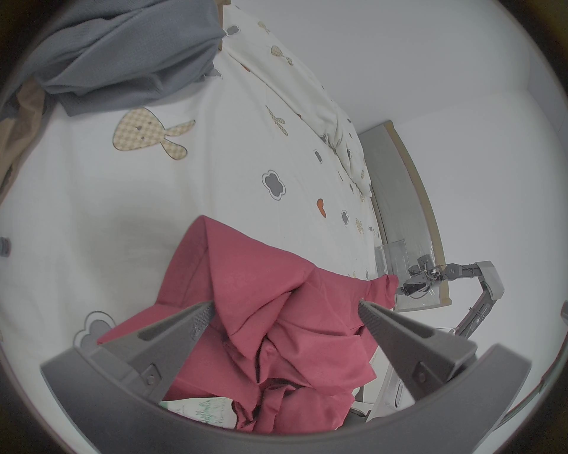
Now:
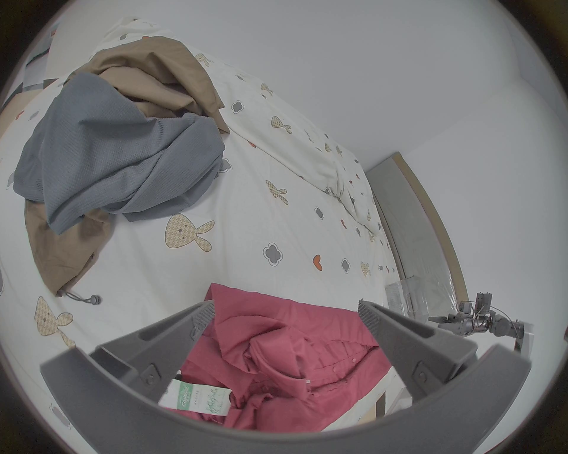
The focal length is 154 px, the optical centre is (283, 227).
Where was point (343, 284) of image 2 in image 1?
[344, 238]
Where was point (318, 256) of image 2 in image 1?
[321, 200]
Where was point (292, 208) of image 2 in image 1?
[292, 141]
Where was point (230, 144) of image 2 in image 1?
[220, 58]
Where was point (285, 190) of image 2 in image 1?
[284, 121]
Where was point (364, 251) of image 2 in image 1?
[357, 208]
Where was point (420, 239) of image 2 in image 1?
[405, 208]
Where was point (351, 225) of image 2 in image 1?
[346, 179]
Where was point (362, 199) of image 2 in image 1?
[357, 156]
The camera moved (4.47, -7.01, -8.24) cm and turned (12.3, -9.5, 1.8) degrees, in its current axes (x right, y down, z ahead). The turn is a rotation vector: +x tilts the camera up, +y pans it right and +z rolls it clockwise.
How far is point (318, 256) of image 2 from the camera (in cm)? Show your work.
In image 1: (321, 200)
Lens distortion: small
Corrected for the turn = (321, 200) rotated by (-12.3, 9.5, -1.8) degrees = (348, 231)
Disparity in x = 348 - 318 = 30 px
Pixels from centre = 348 - 283 = 65 px
Depth = (focal length · move right - pixels from centre · move ahead) / disparity = (154 · 4.47 - 65 · (-8.24)) / 30 = (688.38 - (-535.6)) / 30 = 1223.98 / 30 = 40.8 cm
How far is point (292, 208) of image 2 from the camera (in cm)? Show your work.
In image 1: (292, 141)
Lens distortion: too large to triangulate
Estimated depth ≈ 42.3 cm
